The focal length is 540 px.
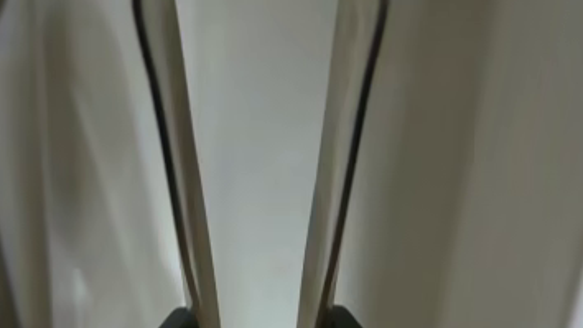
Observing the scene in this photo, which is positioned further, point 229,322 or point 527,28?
point 229,322

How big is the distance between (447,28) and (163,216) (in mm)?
92

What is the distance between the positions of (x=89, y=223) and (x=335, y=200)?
0.234 feet

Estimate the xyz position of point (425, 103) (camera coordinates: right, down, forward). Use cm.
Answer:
(3.4, -1.6, 13.8)

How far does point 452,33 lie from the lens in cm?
13.2

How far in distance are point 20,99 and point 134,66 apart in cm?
3.4

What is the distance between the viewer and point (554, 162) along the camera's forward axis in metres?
0.142

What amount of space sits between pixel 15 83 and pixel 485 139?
0.413 ft

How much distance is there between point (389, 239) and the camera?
0.494 ft

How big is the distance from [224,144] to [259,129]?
1.1 centimetres

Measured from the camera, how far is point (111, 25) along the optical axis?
0.137 m

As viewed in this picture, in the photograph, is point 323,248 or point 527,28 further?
point 323,248

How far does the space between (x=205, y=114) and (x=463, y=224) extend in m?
0.076

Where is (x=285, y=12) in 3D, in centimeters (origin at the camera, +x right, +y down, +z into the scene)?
(-0.2, -3.8, 13.4)

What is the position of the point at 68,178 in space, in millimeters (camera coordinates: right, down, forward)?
(-64, 4, 150)

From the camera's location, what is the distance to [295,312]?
161 mm

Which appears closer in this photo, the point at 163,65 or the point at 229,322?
the point at 163,65

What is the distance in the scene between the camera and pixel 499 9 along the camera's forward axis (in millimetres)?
130

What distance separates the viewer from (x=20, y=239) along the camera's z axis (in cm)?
15.6

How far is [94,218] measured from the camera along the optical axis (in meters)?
0.154

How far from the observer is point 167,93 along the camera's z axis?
0.143 metres
